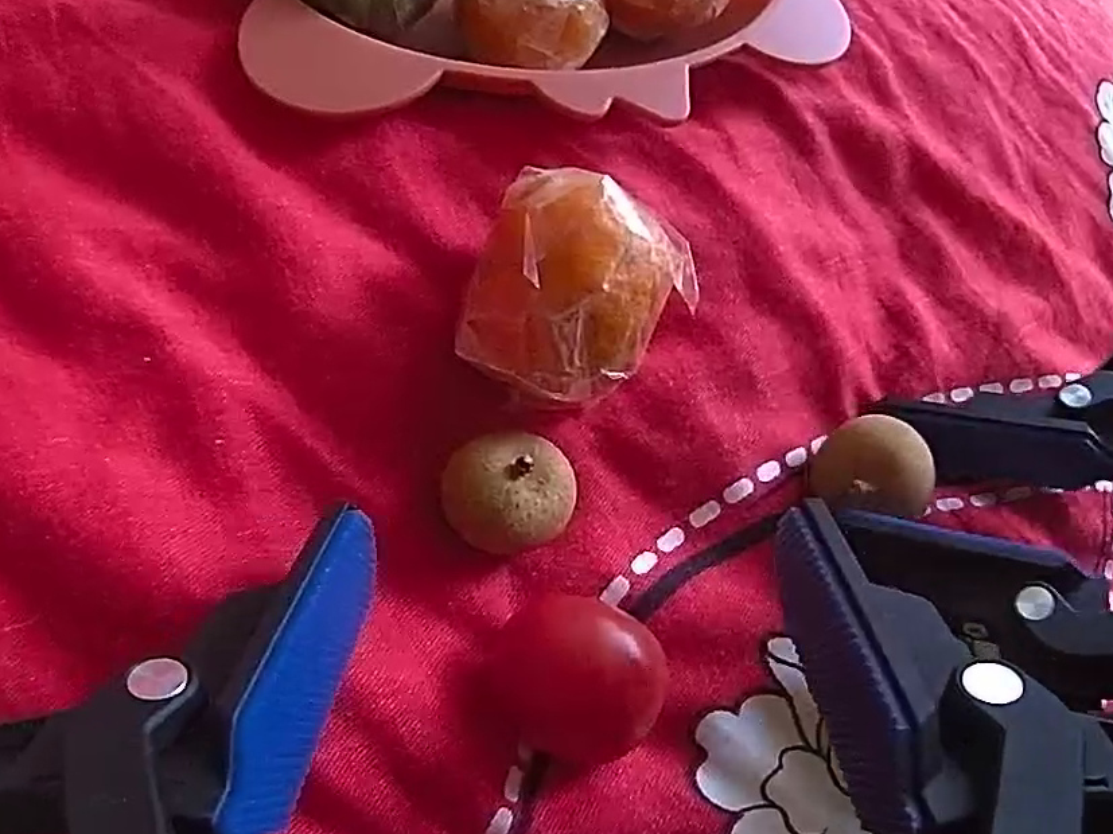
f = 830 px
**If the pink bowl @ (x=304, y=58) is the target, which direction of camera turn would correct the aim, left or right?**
Left

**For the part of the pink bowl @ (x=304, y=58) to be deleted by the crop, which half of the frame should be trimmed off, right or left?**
Left

